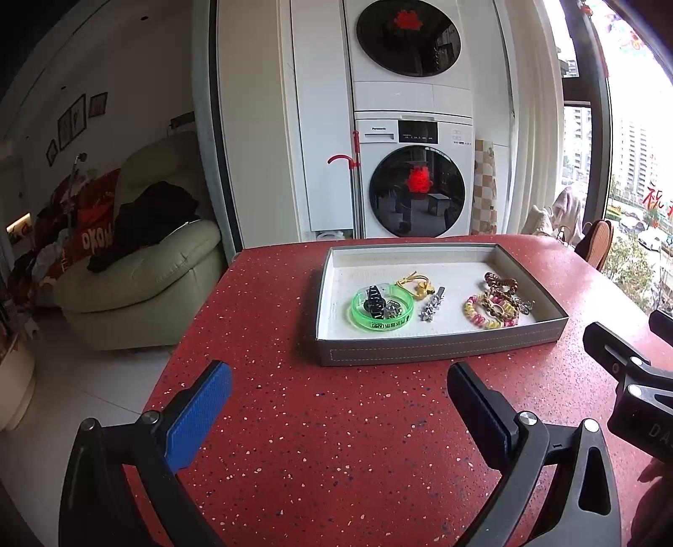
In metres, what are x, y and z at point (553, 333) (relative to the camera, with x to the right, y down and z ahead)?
(0.247, 0.052, 0.221)

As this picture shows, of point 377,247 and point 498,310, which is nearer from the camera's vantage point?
point 498,310

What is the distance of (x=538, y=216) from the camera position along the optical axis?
0.73 m

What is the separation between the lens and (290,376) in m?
0.24

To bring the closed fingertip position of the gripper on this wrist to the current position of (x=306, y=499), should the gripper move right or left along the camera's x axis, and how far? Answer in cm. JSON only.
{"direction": "left", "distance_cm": 2.3}

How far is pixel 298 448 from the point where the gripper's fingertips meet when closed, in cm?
10.8

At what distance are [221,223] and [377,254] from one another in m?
0.88

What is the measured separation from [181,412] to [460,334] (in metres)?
0.23

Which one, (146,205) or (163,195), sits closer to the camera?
(146,205)

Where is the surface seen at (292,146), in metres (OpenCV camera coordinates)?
(-0.184, -0.563, 0.912)

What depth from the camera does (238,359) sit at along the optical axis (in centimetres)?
26.6

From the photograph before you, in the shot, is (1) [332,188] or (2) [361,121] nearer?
(2) [361,121]

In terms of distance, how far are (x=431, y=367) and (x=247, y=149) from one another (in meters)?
0.97

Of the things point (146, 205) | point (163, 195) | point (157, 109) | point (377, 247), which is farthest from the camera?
point (157, 109)

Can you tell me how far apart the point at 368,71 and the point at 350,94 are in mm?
151

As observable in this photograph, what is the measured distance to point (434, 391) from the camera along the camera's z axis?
212mm

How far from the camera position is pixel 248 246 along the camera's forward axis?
3.530 feet

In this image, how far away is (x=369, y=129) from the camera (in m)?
1.03

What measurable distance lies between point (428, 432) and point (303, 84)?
4.424 feet

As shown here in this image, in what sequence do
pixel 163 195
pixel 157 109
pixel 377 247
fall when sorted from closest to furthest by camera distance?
pixel 377 247 → pixel 163 195 → pixel 157 109

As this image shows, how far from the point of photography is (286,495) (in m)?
0.14

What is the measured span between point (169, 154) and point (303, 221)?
3.065ft

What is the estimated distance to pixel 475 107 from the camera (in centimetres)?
103.2

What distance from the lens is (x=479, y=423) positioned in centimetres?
7.4

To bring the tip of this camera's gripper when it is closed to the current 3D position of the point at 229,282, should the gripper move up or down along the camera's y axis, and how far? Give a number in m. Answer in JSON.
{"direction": "up", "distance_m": 0.044}

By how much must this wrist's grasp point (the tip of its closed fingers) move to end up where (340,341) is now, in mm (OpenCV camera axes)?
(1, 13, 98)

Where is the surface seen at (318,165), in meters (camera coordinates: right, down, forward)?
(-0.103, -0.598, 1.169)
